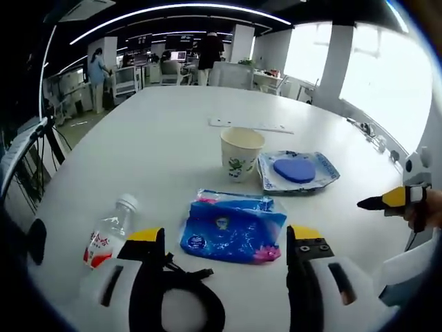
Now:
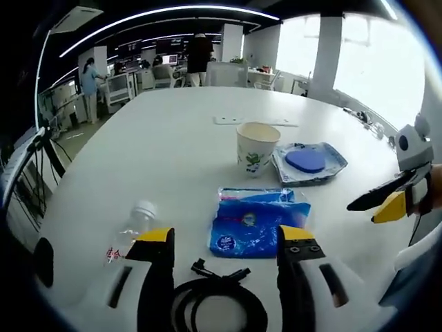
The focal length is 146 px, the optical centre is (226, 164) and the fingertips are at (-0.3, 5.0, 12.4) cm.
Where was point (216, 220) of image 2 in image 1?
[189, 219]
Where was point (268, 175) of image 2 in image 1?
[253, 181]
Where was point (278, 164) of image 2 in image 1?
[263, 172]
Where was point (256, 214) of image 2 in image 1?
[230, 218]
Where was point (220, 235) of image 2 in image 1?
[192, 234]
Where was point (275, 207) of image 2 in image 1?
[249, 214]
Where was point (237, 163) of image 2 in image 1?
[222, 167]
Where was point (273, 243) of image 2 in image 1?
[244, 248]
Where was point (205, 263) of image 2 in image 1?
[174, 258]
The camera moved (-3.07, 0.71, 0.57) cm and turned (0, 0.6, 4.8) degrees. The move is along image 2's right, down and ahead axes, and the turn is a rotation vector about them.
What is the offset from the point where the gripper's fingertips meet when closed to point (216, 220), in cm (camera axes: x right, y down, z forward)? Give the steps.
In image 1: (189, 219)
Lens distortion: too large to triangulate
Estimated depth: about 17.3 cm
Right of the camera: about -1.2 cm
Down from the camera: about 7.0 cm
Offset = (right, down, depth) - fingertips = (-1.2, 7.0, 17.3) - (-0.3, 5.0, 12.4) = (-0.9, 2.0, 4.9) cm
If I closed now, would that point be between the fingertips? no
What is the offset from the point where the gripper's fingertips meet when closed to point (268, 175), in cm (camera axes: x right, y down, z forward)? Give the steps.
In image 1: (253, 181)
Lens distortion: too large to triangulate
Estimated depth: about 26.6 cm
Right of the camera: about 8.1 cm
Down from the camera: about 2.1 cm
Offset = (right, down, depth) - fingertips = (8.1, 2.1, 26.6) - (-0.3, 5.0, 12.4) = (8.4, -2.9, 14.2) cm
If I closed now, would that point be between the fingertips? no
